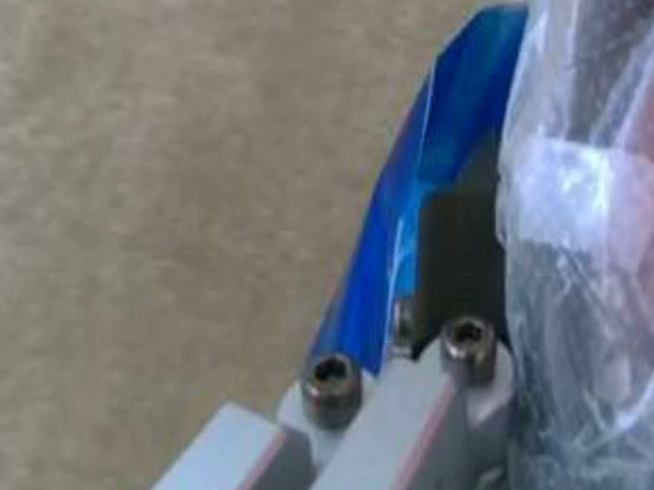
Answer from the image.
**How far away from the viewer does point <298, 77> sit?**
41.9 centimeters

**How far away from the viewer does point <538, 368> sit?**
9.8 centimeters

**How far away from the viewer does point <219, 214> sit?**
40.0 centimeters

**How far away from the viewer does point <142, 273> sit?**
39.2 centimeters

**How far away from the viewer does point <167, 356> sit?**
38.2 centimeters

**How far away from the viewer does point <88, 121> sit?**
41.1 centimeters

